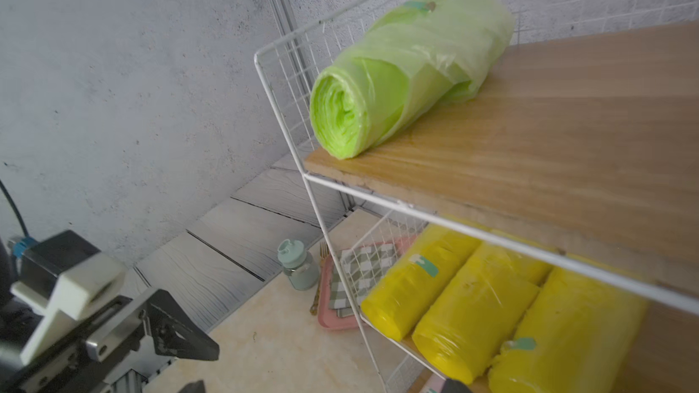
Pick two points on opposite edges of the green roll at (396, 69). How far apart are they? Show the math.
Real size ≈ 14.3 cm
Edge pixels: (310, 112), (510, 13)
Size in pixels = √((510 - 310)² + (112 - 13)²) = 223 px
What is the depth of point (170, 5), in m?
0.519
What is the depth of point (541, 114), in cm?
14.3
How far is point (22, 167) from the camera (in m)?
0.473
